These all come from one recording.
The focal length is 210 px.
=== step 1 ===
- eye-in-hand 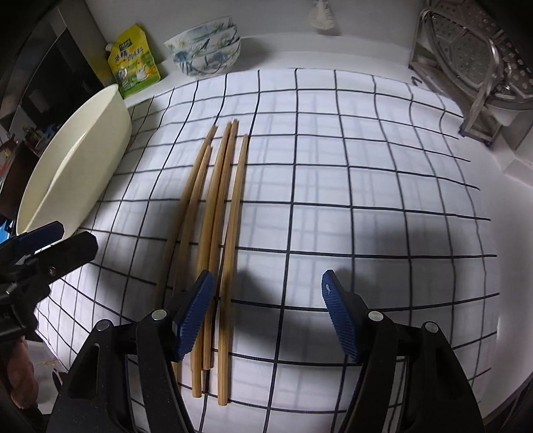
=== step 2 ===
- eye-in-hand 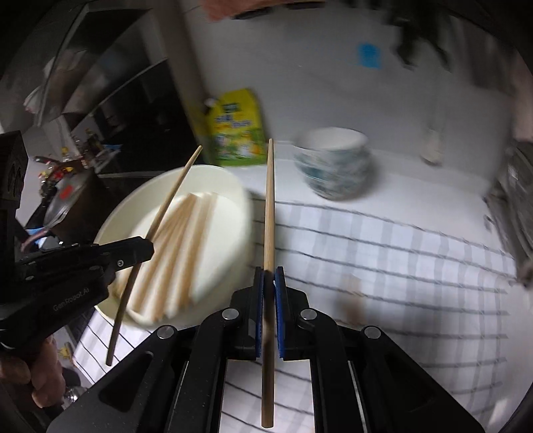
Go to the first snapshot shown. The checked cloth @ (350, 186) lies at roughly 16 centimetres from the camera.
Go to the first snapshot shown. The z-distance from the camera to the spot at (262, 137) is 19 centimetres.
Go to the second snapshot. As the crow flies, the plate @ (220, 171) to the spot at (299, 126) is 19 centimetres.
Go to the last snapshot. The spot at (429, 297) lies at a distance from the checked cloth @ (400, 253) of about 8 centimetres.
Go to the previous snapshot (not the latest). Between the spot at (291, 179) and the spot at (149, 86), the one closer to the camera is the spot at (291, 179).
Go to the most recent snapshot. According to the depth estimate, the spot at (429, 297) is 20 centimetres from the camera.
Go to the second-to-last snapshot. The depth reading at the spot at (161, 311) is 7 centimetres.
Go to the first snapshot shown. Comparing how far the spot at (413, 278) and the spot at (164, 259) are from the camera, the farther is the spot at (164, 259).
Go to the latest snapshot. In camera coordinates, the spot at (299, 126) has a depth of 38 centimetres.
